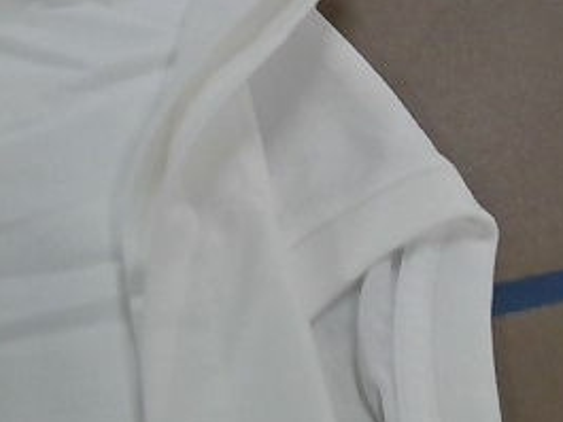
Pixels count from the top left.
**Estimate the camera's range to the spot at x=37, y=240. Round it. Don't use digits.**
twenty-nine centimetres

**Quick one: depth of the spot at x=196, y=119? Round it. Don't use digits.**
thirty-one centimetres

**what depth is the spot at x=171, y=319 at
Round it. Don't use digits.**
twenty-eight centimetres

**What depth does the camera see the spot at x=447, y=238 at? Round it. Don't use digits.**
twenty-eight centimetres

